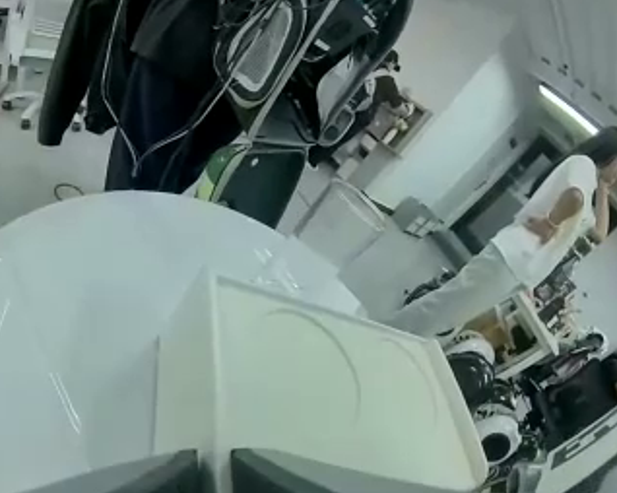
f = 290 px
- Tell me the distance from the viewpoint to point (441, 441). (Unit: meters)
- 0.209m from the camera.
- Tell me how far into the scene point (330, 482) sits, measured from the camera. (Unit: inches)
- Its depth is about 2.7in.
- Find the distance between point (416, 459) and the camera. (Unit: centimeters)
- The depth is 17.6cm.
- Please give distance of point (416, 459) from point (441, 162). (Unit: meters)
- roughly 4.359m
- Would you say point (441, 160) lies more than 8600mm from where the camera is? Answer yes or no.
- No.
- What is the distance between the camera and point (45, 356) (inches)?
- Approximately 4.7in.
